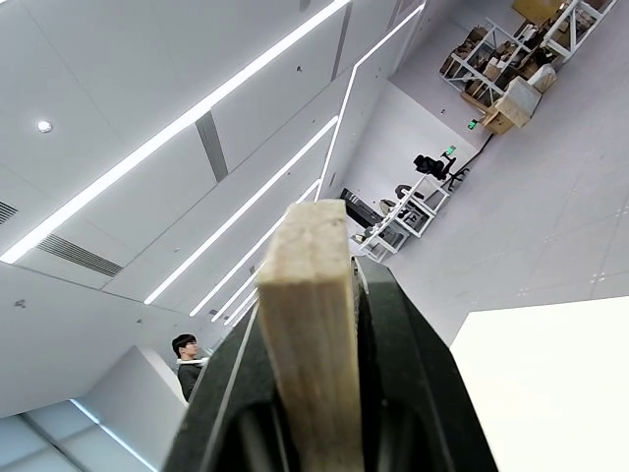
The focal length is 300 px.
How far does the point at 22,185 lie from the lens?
1.848 meters

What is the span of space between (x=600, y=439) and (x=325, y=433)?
0.466 metres

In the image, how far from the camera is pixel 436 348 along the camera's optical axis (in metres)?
0.065

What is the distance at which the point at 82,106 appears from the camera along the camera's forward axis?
1.862 m

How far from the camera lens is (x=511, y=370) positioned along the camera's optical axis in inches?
21.50

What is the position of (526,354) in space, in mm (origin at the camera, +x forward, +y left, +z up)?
(541, -364, -188)

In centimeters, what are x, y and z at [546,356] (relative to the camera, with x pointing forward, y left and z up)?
(50.0, -37.1, -17.8)

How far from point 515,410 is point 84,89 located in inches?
100.35

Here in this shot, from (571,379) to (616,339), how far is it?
82 millimetres

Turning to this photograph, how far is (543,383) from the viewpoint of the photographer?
0.468 m

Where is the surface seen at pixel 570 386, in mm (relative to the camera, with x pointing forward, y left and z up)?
(426, -352, -196)

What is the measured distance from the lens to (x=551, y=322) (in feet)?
1.776

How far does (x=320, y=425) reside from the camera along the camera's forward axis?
0.211 ft

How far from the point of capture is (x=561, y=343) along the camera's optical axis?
49.2 centimetres

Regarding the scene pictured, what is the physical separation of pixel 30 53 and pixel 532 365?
8.123 feet

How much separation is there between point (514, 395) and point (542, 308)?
18.8 centimetres

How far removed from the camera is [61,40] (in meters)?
1.589
